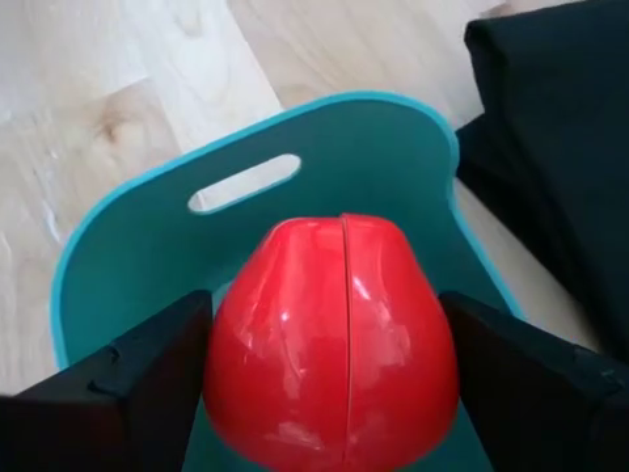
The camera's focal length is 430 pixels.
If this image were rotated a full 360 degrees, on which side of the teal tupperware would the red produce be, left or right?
Right
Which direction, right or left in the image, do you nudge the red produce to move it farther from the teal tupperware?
Right
